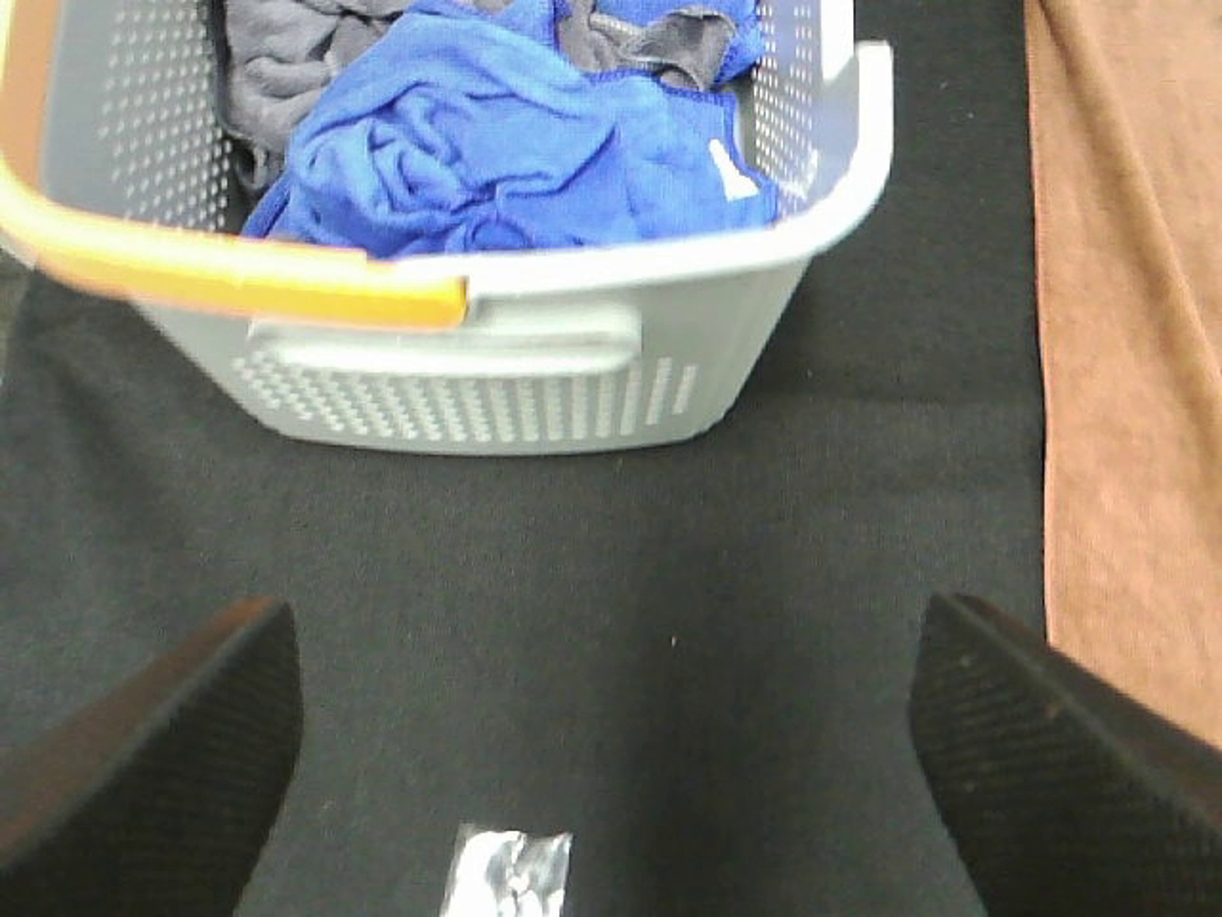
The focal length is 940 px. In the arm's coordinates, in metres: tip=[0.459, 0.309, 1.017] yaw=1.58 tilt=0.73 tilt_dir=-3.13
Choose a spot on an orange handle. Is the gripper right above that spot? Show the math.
Orange handle: at (251, 277)
Where the gripper would land: (590, 746)
Gap right in the picture ≈ -0.094 m
Gap up in the picture ≈ 0.112 m
Picture right, in the arm's axes = (cos(yaw), sin(yaw)) = (cos(1.58), sin(1.58)) = (-0.009, 1.000)
Picture up, in the arm's axes = (-sin(yaw), cos(yaw)) = (-1.000, -0.009)
Move = gap right · picture right + gap up · picture up = -0.094 · (-0.009, 1.000) + 0.112 · (-1.000, -0.009) = (-0.111, -0.095) m
Goal = tip + move = (0.459, 0.309) + (-0.111, -0.095) = (0.348, 0.214) m
Distance to move = √((-0.111)² + (-0.095)²) = 0.146 m
Lined up (within 0.02 m)? 0.146 ≥ 0.02, so no
